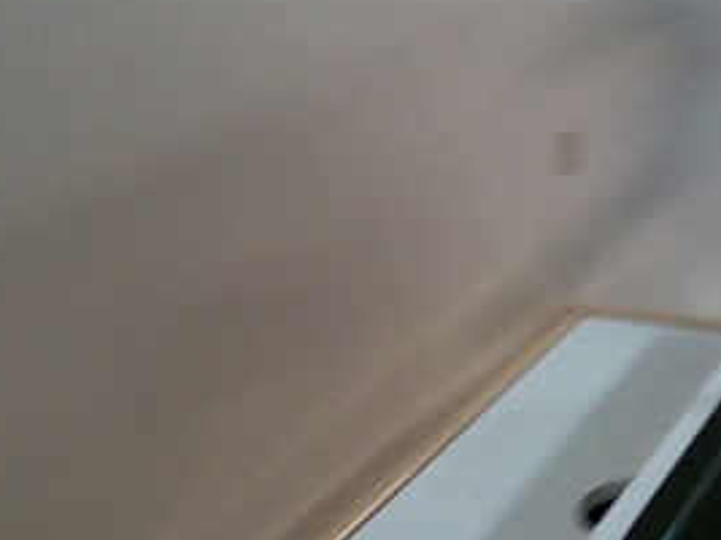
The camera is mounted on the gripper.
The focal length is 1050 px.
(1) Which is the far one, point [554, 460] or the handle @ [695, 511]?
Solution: point [554, 460]
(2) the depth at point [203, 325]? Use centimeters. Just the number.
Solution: 37.4
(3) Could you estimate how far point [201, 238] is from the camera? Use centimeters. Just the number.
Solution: 37.1
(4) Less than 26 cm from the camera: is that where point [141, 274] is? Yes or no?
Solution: No
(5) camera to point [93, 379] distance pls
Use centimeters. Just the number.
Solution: 33.9
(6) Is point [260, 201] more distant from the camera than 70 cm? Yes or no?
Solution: No
